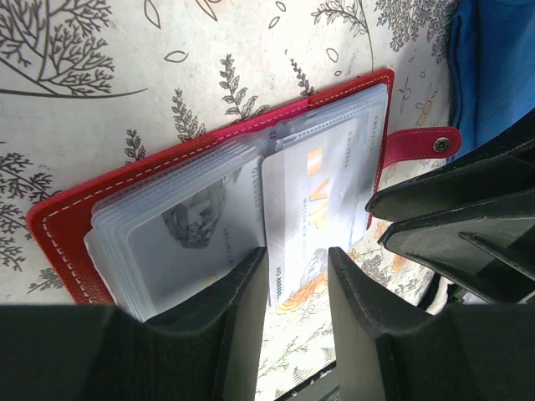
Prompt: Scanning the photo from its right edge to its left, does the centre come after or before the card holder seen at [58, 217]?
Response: before

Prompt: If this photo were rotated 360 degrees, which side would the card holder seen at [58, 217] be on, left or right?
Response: left

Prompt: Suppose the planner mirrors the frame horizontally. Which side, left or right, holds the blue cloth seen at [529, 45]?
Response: left

